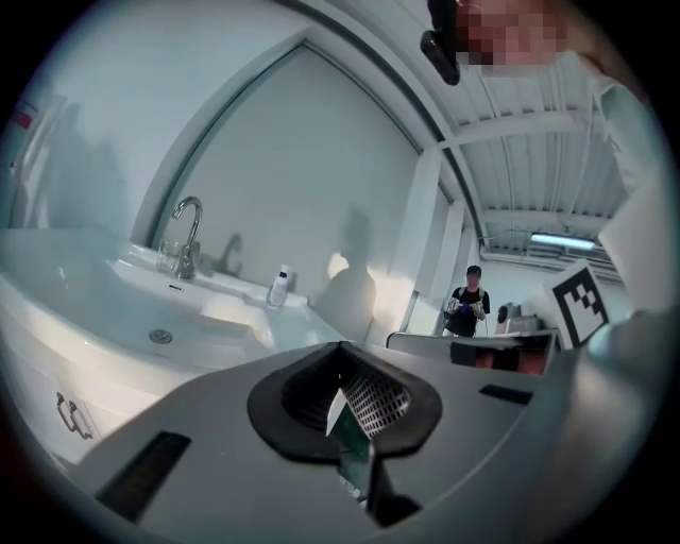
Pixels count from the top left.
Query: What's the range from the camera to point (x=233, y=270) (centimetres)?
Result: 63.3
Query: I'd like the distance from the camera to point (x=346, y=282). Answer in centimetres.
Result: 102.5
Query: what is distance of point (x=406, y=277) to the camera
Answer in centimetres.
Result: 117.9
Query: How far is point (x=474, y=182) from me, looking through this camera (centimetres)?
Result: 154.1
